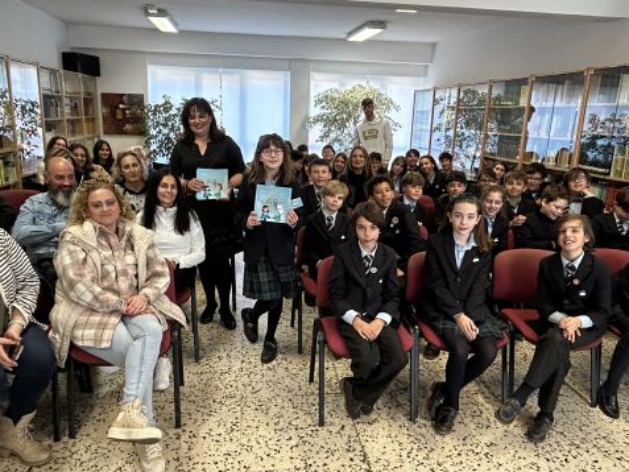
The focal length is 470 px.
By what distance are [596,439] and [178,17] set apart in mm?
7693

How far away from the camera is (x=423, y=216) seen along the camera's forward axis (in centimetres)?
444

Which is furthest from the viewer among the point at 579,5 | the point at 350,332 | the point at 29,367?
the point at 579,5

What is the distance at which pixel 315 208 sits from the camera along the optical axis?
3.69 metres

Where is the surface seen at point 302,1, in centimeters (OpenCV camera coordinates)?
(-12, -228, 459)

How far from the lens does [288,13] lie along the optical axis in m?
6.90

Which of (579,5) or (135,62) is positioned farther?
(135,62)

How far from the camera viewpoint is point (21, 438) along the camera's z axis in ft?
7.26

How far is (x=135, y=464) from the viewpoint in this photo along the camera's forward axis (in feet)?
7.41

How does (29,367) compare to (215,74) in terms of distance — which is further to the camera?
(215,74)

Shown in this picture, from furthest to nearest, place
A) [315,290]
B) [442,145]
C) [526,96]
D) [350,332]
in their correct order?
[442,145] > [526,96] > [315,290] > [350,332]

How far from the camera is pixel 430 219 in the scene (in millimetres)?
4558

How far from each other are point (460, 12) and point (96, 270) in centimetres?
450

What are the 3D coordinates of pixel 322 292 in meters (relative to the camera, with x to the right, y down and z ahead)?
(0.05, 0.33, 2.78)

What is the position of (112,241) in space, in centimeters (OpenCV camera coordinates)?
(-106, 3, 247)

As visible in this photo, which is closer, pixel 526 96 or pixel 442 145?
pixel 526 96

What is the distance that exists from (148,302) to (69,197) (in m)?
1.14

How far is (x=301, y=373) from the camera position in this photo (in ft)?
10.2

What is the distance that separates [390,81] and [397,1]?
5.62 meters

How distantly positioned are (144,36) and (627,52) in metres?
7.58

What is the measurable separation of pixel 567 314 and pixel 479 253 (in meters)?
0.61

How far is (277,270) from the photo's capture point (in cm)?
326

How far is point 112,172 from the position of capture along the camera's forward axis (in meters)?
3.39
